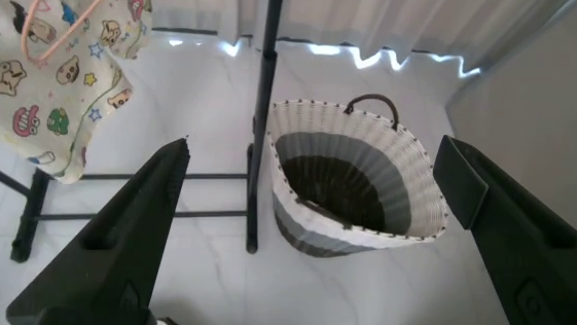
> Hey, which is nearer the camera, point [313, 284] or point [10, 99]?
Point [10, 99] is the nearer one.
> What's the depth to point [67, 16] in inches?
Point [67, 16] sits about 18.8 in away.
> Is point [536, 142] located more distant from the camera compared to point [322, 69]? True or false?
false
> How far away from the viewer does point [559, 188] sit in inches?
Its depth is about 42.9 in.
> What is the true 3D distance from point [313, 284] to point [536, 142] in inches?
My estimate is 36.3 in.
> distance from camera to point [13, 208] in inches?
I'd say 42.8 in.
